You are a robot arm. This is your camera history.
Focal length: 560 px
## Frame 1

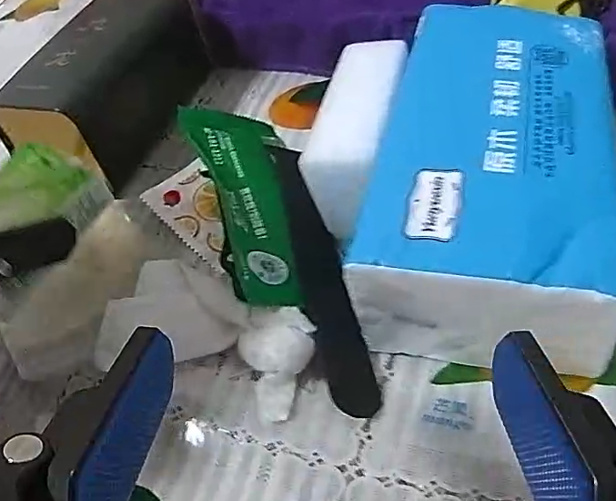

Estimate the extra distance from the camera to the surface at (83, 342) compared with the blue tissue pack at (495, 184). 5.6 centimeters
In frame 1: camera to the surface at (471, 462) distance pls 17.4 centimeters
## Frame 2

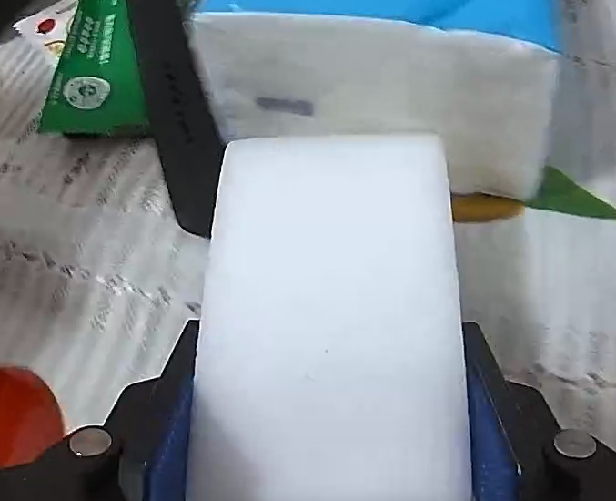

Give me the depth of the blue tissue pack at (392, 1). 11.4 centimeters
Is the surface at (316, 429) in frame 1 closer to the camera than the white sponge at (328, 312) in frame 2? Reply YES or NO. NO
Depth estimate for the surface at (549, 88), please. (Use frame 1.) 19.1 centimeters
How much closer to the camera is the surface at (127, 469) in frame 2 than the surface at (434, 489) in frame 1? 9.5 centimeters
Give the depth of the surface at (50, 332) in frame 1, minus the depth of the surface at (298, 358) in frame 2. 11.2 centimeters
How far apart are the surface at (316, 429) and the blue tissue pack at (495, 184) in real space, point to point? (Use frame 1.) 10.4 centimeters
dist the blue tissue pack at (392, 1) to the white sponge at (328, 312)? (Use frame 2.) 6.8 centimeters
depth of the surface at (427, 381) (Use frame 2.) 9.8 centimeters
